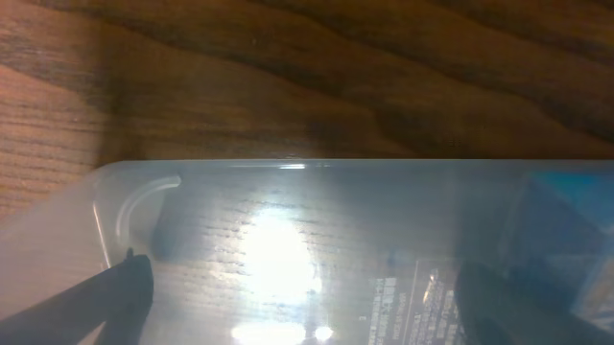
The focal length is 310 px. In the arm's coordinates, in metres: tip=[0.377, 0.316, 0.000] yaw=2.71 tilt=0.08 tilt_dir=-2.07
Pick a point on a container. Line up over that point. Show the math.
Container: at (305, 250)
Where the gripper would land: (303, 266)
Gap right in the image ≈ 0.001 m
Gap up in the image ≈ 0.006 m
Image right, in the arm's axes = (cos(yaw), sin(yaw)) = (cos(2.71), sin(2.71)) = (-0.908, 0.418)
Image up, in the arm's axes = (-sin(yaw), cos(yaw)) = (-0.418, -0.908)
Move = gap right · image right + gap up · image up = 0.001 · (-0.908, 0.418) + 0.006 · (-0.418, -0.908) = (-0.003, -0.005) m
Target = tip + move = (0.377, 0.316) + (-0.003, -0.005) = (0.374, 0.311) m
Length of the move = √((-0.003)² + (-0.005)²) = 0.006 m
Lined up to begin with (within 0.02 m)? 0.006 < 0.02, so yes
